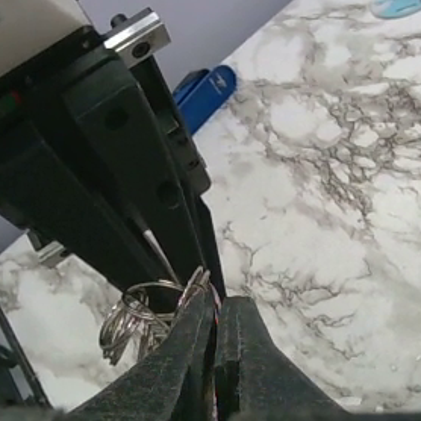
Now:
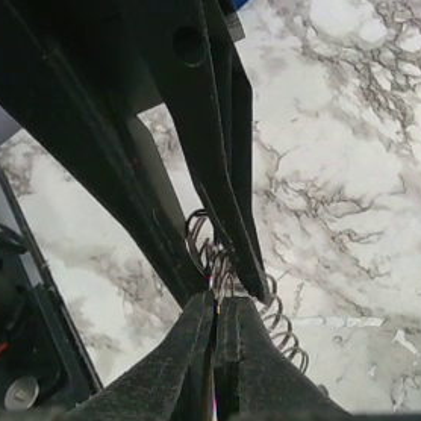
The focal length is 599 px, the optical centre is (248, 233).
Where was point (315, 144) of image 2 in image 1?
[285, 238]
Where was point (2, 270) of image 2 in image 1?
out of view
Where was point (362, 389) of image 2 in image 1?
out of view
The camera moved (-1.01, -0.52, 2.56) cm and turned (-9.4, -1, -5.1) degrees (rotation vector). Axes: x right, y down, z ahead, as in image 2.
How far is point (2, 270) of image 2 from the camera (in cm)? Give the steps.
In image 1: out of view, so can't triangulate
Depth by eye ~ 53.4 cm
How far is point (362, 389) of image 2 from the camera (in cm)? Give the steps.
In image 1: out of view, so can't triangulate
Depth by eye ~ 34.5 cm
